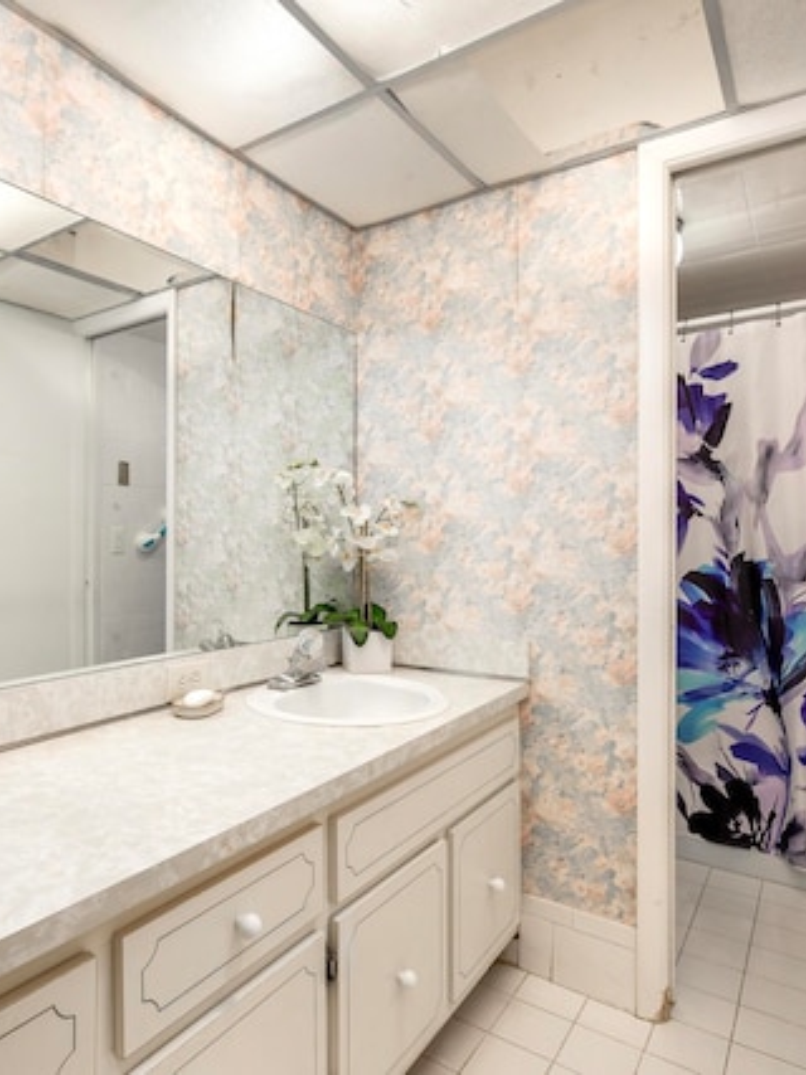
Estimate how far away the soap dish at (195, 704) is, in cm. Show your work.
Endpoints: (172, 708), (224, 699)
Real size ≈ 11.7 cm
Apparent size = √((224 - 172)² + (708 - 699)²) = 53 px
Focal length ≈ 680 px
Depth = focal length × real size / apparent size = 680 × 11.7 / 53 = 150.1 cm
